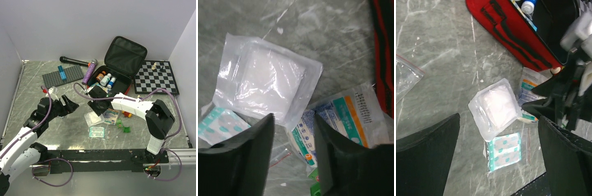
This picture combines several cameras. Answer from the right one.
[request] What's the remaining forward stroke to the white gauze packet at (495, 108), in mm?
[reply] 112 millimeters forward.
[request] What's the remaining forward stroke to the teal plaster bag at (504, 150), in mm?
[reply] 52 millimeters forward.
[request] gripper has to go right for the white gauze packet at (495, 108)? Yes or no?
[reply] No.
